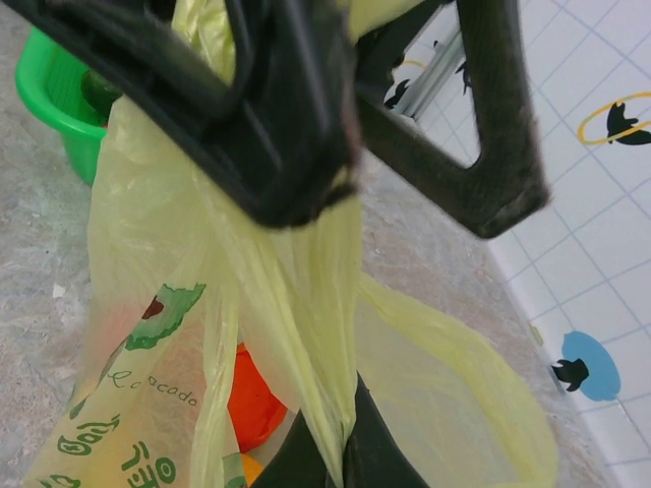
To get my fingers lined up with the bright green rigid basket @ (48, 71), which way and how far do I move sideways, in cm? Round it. I'd say 23 centimetres to the left.
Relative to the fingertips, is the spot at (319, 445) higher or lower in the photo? The spot at (319, 445) is lower in the photo.
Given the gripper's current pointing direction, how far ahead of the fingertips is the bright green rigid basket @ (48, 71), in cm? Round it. 27 centimetres along the approach axis.
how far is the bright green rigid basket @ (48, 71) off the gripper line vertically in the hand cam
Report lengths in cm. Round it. 6 centimetres up.
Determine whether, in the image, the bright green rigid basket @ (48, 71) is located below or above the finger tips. The bright green rigid basket @ (48, 71) appears above the finger tips in the image.
